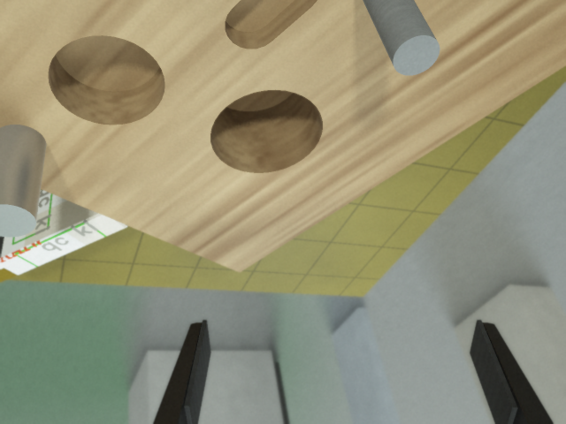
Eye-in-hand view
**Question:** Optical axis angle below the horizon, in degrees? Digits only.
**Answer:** 37

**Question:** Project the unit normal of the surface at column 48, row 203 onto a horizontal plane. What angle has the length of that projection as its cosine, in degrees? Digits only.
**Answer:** 0

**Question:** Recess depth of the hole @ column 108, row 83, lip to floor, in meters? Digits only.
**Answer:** 0.016

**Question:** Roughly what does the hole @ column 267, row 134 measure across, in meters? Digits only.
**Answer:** 0.039

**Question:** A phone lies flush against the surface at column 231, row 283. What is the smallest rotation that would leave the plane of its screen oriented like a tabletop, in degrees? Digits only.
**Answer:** 0

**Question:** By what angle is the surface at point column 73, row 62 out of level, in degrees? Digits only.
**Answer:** 0

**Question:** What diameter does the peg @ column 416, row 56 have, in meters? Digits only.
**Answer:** 0.011

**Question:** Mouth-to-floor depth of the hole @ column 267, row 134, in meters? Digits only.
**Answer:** 0.034

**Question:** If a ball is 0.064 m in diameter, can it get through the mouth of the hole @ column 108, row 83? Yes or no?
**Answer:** no

